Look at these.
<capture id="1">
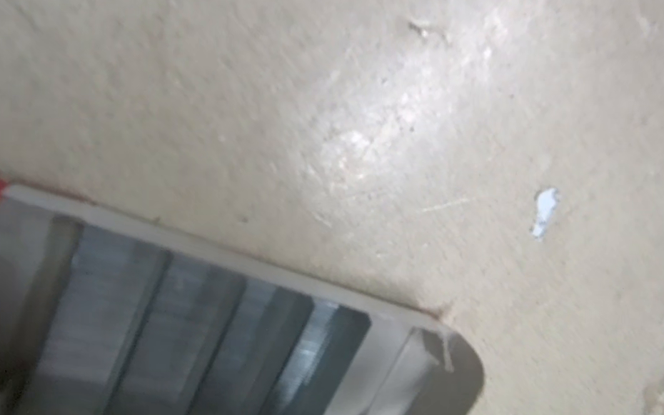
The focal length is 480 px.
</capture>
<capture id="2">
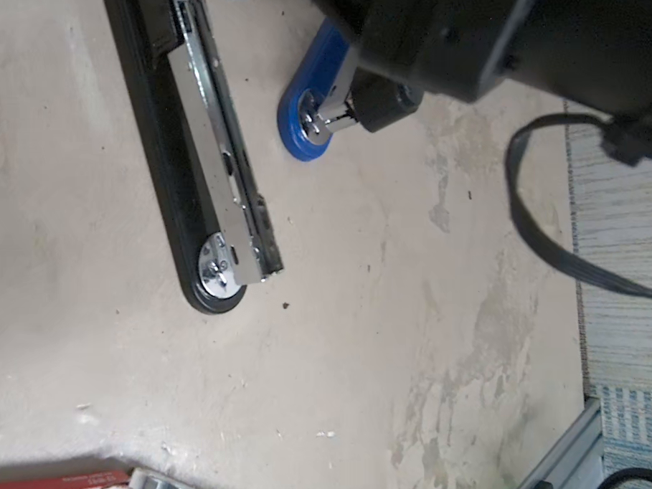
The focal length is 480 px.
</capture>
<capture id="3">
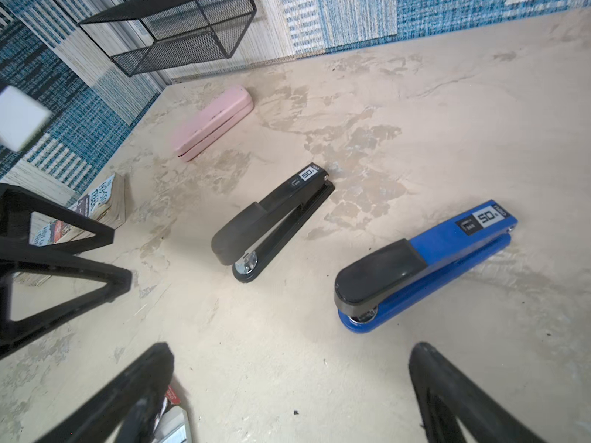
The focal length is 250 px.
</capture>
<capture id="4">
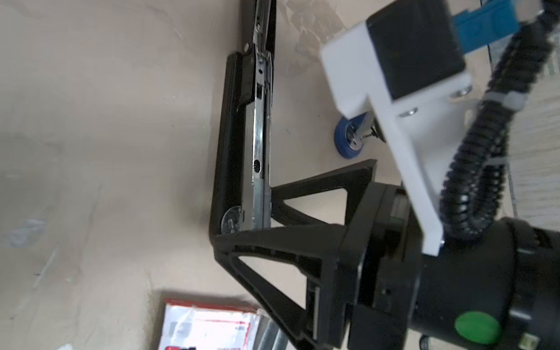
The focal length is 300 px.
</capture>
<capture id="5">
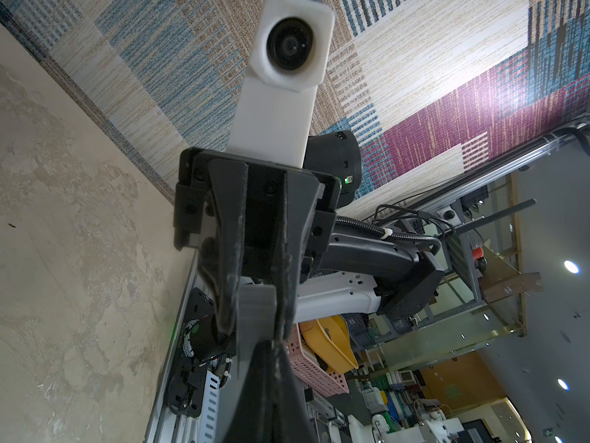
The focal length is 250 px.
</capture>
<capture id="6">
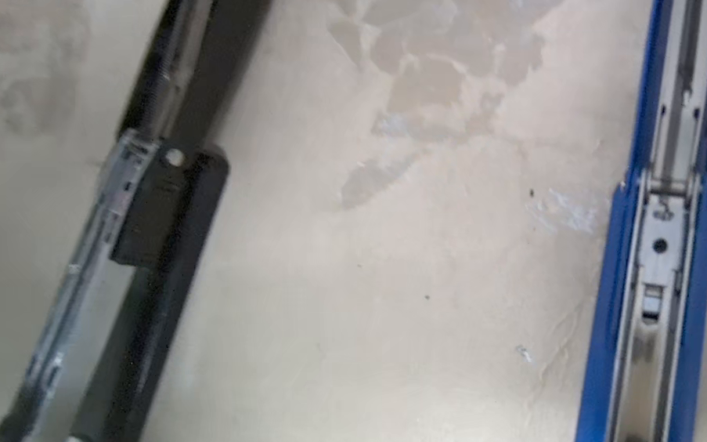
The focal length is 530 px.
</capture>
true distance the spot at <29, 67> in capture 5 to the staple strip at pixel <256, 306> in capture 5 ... 22.4 in
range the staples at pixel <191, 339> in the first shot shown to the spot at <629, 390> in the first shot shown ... 5.0 in
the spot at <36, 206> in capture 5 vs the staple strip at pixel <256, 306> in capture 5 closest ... the staple strip at pixel <256, 306> in capture 5
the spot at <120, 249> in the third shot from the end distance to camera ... 7.0 in
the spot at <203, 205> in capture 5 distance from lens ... 5.7 in
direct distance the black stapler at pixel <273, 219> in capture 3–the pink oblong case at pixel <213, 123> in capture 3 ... 10.3 in
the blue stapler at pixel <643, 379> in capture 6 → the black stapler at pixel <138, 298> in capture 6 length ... 7.6 in
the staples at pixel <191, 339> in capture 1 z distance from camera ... 3.5 in
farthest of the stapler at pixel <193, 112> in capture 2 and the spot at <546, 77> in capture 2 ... the stapler at pixel <193, 112> in capture 2
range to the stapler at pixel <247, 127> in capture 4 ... 8.5 in
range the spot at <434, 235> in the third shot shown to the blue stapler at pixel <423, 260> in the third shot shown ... 1.0 in
